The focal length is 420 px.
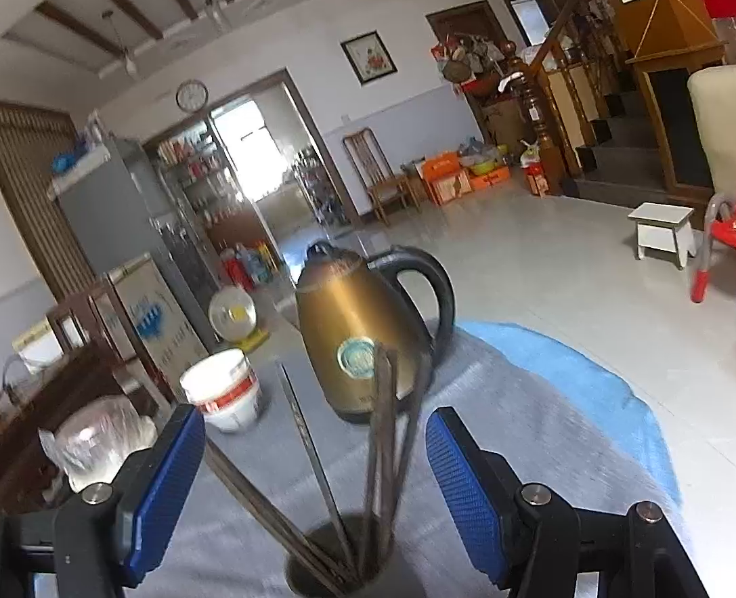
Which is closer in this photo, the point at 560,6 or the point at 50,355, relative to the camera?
the point at 50,355

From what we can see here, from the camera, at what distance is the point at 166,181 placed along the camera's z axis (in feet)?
11.95

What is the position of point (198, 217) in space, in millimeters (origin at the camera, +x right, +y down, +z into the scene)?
(-1857, -915, 4266)

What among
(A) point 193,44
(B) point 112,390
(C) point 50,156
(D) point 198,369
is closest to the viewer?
(D) point 198,369

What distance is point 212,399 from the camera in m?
0.58

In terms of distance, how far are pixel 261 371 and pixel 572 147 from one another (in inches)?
113.42

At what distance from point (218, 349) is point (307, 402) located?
2.50 m

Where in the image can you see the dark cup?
(358, 586)

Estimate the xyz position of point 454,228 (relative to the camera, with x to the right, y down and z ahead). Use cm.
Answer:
(70.8, -56.2, 329.3)

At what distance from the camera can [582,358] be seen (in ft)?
1.54

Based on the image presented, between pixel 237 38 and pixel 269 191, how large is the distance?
1.85m

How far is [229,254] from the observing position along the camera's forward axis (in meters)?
4.16

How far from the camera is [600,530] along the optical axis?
74 millimetres

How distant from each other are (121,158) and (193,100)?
1.92 metres

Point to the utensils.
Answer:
[375,452]

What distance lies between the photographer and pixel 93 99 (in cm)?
336.7

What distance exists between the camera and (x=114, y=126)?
3781 millimetres

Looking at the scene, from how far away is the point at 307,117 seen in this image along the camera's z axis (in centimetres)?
428.3

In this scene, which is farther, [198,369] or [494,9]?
[494,9]
